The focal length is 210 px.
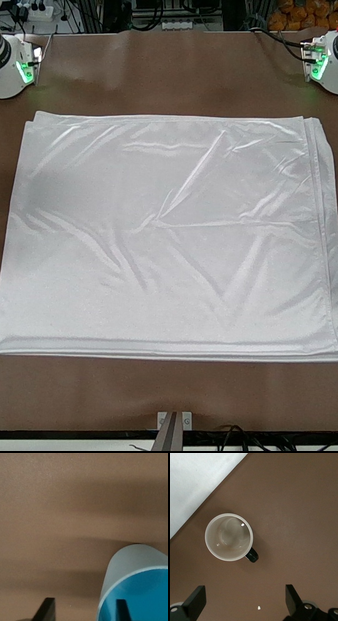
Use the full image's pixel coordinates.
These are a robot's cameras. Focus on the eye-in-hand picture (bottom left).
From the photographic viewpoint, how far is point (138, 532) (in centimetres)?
19.7

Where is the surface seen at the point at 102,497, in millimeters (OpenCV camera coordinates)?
(17, -36, 192)

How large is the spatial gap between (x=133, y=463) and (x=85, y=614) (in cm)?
15.5

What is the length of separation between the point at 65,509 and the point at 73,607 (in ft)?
0.328

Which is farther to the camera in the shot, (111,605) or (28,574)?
(28,574)

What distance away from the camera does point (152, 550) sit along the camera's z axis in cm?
17.3

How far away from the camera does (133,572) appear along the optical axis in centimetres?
12.2

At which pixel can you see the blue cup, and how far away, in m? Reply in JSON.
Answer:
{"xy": [162, 605], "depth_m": 0.187}

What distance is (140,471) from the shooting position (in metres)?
0.184

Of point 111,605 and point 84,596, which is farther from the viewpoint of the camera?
point 84,596

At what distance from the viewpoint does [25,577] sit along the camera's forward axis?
0.710ft

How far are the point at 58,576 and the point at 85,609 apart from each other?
0.044 metres

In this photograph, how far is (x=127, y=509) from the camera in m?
0.193

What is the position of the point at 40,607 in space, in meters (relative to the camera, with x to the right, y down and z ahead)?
(-0.029, 0.048, 0.145)

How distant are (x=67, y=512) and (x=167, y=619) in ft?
0.413

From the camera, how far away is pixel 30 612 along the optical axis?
22.6 cm

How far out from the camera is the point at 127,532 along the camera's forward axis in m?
0.198

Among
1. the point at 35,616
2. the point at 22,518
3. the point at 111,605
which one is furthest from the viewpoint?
the point at 22,518
